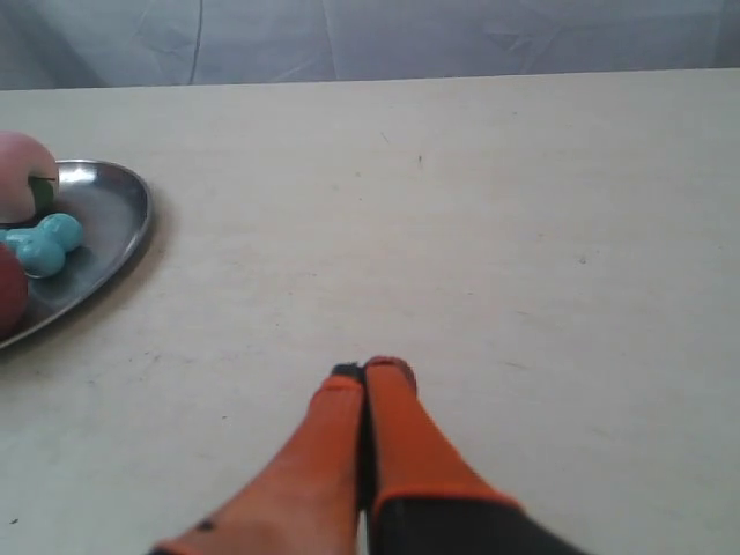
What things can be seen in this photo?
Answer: Orange and black gripper, pale table, metal plate, pink fruit-like object, red round object, blue bone-shaped object, grey sheet behind
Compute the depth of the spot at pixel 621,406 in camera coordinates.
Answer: 29.8 cm
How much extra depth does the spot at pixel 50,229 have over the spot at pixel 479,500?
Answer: 37.1 cm
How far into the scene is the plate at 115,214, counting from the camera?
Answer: 49.4 cm
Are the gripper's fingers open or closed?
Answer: The gripper's fingers look closed, with their tips together.
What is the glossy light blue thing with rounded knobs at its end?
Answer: It looks like a toy bone.
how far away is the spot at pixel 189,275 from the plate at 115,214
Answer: 12.1 cm
